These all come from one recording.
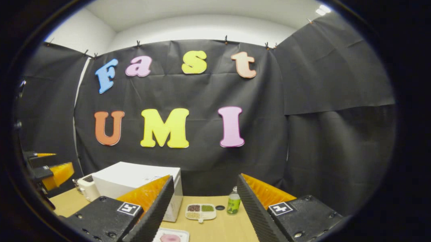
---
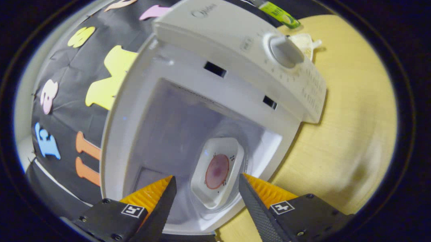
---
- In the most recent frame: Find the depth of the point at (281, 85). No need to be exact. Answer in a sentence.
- It's about 11 centimeters away.
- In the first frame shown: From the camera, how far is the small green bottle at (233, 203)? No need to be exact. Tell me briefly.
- Approximately 49 centimeters.
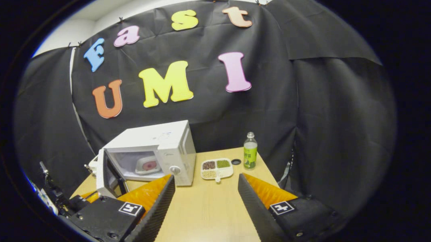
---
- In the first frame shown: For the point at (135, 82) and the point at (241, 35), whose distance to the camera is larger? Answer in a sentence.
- The point at (241, 35) is farther.
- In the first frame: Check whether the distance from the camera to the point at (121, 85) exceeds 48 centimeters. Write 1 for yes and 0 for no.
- 1
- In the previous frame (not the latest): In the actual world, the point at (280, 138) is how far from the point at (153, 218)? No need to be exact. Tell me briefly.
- Straight line: 19 centimeters.
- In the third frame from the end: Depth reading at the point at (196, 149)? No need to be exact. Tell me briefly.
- Roughly 82 centimeters.
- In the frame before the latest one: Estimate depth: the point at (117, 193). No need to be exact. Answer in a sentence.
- I'd estimate 10 centimeters.
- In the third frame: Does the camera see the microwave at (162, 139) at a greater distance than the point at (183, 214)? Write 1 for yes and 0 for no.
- 1
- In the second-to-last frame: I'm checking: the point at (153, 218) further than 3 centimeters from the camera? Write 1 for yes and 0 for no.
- 1
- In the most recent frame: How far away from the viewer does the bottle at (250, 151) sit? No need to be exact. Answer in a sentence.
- It's roughly 54 centimeters from the lens.
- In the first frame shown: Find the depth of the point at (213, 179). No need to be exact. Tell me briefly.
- Depth: 81 centimeters.
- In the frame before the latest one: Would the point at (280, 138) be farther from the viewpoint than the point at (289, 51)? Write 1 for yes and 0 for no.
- 1
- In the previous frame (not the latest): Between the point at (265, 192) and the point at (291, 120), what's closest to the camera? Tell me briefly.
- Closer: the point at (265, 192)
